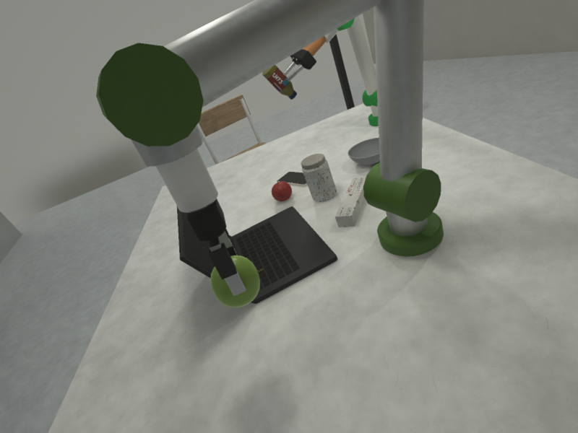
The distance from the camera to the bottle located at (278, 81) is 106.2 centimeters.
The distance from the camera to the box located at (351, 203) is 85.9 centimeters.
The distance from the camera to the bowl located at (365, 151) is 114.4 centimeters.
